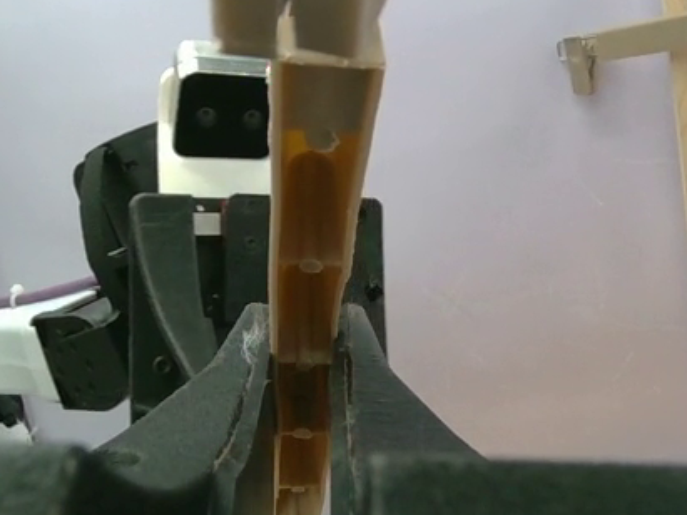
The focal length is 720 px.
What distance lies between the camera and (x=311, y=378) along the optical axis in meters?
0.102

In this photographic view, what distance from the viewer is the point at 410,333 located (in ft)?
2.515

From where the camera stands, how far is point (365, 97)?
3.19 inches

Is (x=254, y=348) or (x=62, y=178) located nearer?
(x=254, y=348)

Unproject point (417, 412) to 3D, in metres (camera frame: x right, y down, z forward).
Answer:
(0.009, 0.019, 0.091)

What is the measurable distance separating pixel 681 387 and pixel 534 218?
0.243m

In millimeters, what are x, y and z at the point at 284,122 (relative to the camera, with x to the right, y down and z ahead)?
(-7, -16, 84)

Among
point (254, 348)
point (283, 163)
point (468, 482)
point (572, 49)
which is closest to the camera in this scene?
point (468, 482)

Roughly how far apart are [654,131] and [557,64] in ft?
0.379

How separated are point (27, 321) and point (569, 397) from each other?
56.5cm

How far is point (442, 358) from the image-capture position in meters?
0.772

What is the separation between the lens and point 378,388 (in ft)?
0.321

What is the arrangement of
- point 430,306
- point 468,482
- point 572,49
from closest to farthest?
point 468,482
point 572,49
point 430,306

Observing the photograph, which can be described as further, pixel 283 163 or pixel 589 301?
pixel 589 301

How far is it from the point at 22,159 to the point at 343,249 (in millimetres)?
726

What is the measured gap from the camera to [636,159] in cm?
70.1

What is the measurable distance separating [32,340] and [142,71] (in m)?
0.372

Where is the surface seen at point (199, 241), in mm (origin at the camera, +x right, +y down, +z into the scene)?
(-51, -6, 258)

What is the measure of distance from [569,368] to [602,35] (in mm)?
347

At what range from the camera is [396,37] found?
686 millimetres

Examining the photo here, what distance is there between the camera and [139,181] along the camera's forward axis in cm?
32.9

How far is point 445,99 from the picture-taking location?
699mm

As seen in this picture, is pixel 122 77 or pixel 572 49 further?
pixel 122 77
